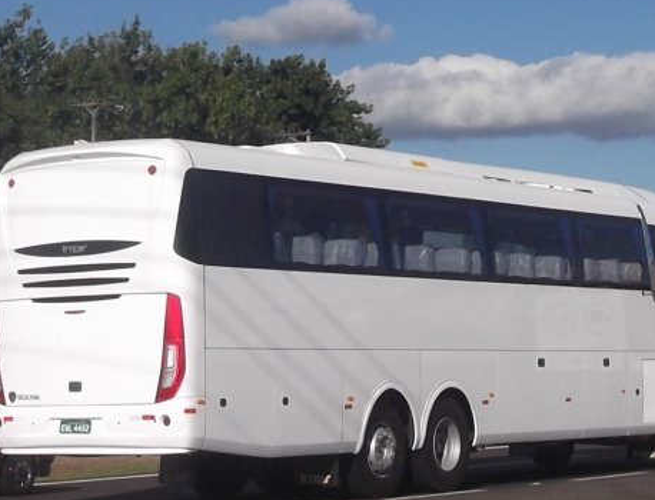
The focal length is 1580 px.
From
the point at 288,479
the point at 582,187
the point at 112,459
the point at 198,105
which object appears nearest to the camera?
the point at 288,479

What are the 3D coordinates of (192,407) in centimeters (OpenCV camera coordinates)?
(-131, 154, 1540)

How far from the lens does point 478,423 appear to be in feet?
63.9

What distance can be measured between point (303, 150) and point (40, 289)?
11.7ft

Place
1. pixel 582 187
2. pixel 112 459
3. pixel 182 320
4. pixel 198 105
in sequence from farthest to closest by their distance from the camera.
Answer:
pixel 198 105 → pixel 112 459 → pixel 582 187 → pixel 182 320

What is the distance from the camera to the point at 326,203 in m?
17.4

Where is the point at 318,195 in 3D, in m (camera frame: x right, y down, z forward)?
(-0.10, -0.60, 17.32)

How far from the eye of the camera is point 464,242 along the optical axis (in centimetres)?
1942

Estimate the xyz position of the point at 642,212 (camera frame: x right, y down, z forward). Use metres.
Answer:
(4.64, -0.56, 23.16)

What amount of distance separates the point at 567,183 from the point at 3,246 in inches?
349

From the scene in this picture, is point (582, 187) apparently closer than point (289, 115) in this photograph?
Yes

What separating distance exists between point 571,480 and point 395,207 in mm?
4659

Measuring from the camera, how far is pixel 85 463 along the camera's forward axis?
26543 millimetres

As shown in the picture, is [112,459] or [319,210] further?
[112,459]

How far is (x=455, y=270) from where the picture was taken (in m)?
19.3

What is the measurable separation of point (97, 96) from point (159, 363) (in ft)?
196

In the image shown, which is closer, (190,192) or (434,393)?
(190,192)

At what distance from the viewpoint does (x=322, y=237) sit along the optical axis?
56.7 ft

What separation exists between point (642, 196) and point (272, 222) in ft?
29.6

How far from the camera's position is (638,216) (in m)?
23.0

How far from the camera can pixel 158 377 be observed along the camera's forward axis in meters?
15.5

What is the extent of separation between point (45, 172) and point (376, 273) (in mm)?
3941

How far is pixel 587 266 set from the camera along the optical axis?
21677 mm
